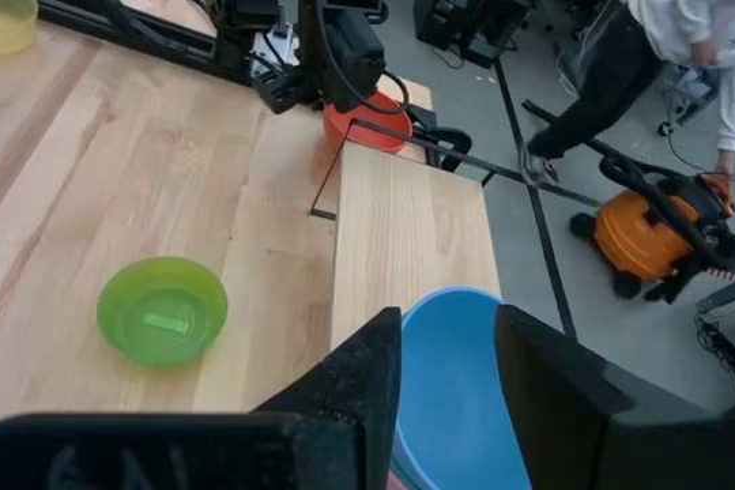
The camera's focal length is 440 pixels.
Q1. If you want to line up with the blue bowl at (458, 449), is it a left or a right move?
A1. right

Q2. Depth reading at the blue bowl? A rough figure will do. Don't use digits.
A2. thirteen inches

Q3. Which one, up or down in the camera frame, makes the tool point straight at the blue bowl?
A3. down

